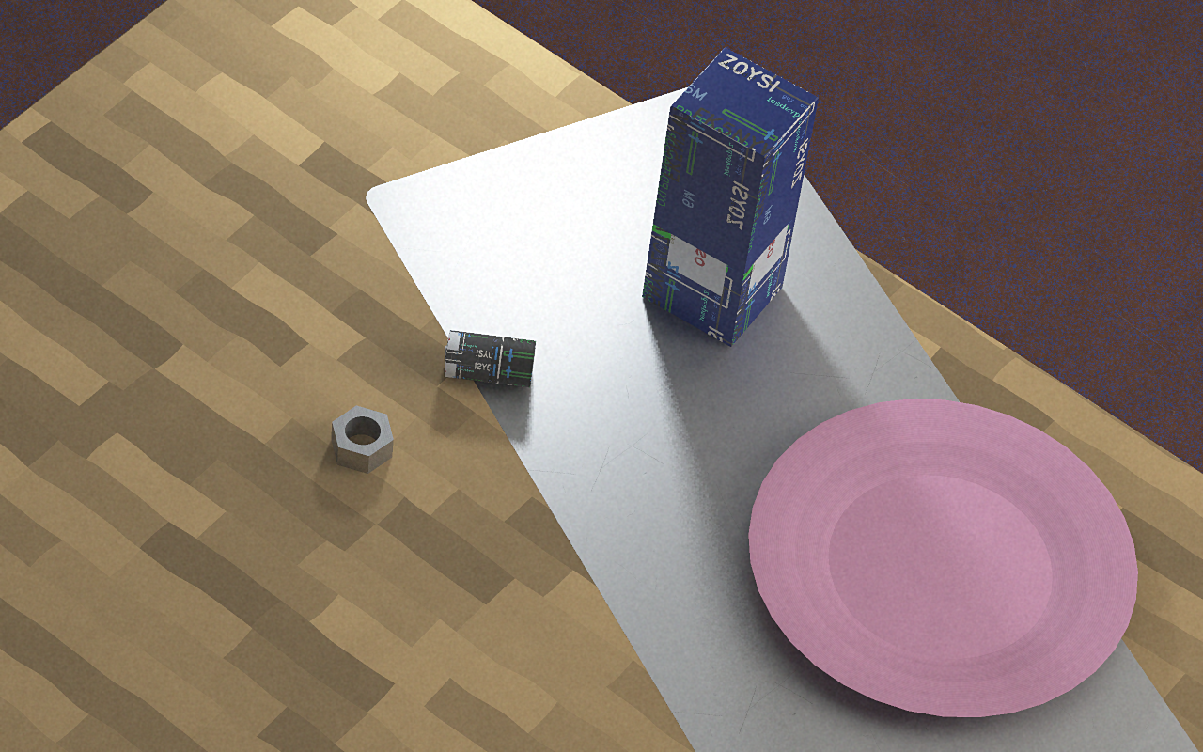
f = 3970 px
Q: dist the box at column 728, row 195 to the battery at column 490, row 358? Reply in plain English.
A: The distance separating the box at column 728, row 195 and the battery at column 490, row 358 is roughly 0.20 metres.
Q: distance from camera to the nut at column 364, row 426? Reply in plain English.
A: The z-distance from the camera to the nut at column 364, row 426 is 2.74 metres.
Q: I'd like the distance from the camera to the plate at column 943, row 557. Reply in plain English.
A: The depth of the plate at column 943, row 557 is 2.72 metres.
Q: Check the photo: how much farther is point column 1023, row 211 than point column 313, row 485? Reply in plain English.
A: Point column 1023, row 211 sits deeper in the scene than point column 313, row 485, by 1.39 metres.
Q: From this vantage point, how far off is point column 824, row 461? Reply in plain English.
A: The distance from the camera to point column 824, row 461 comes out to 2.75 metres.
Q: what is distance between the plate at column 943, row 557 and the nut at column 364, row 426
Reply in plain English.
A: A string stretched from the plate at column 943, row 557 to the nut at column 364, row 426 would measure 0.41 metres.
